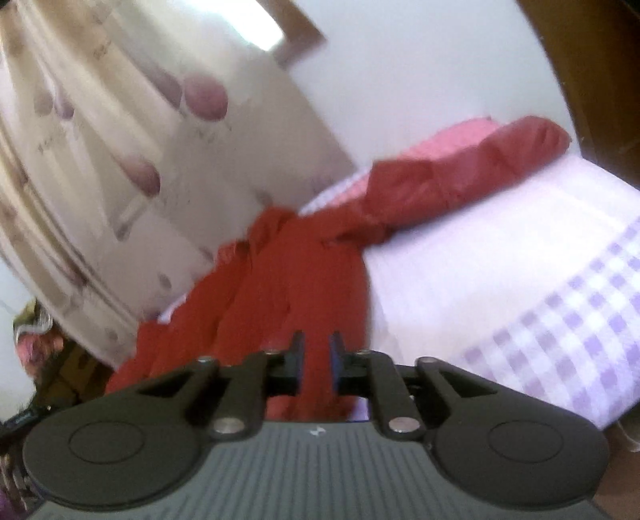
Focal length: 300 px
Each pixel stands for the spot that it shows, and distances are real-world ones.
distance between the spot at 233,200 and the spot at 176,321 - 33.1 cm
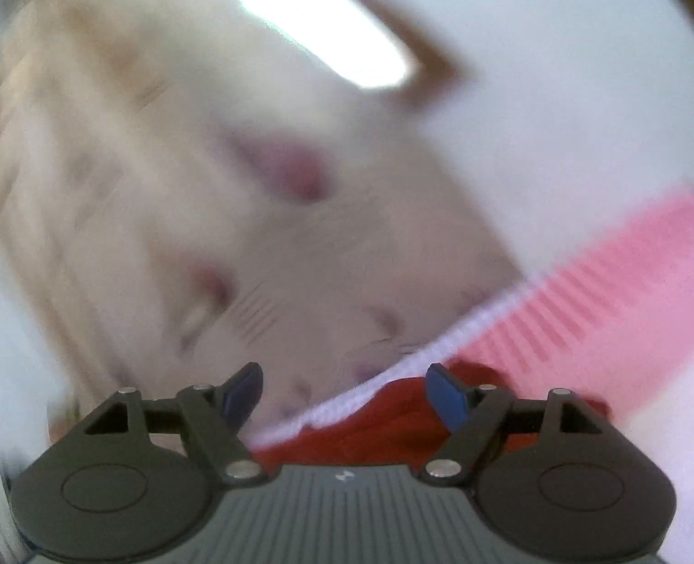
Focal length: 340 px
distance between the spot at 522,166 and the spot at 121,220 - 84.8 cm
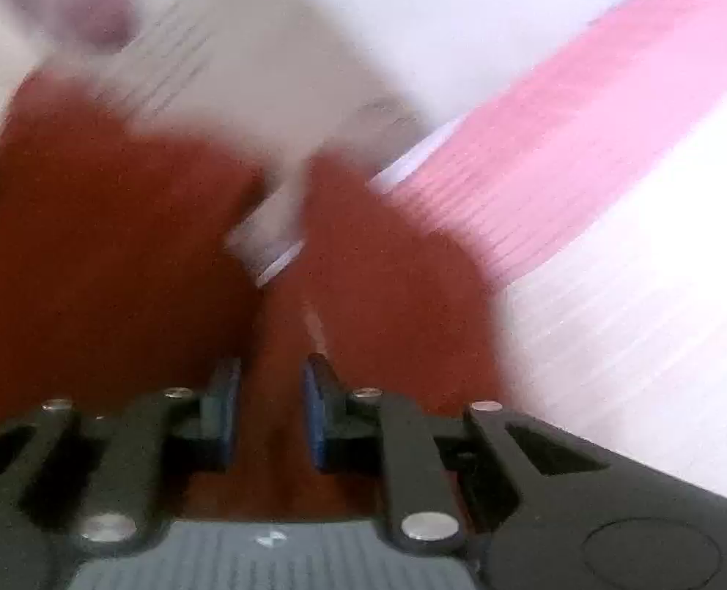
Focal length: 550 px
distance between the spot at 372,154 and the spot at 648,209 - 40.0 cm
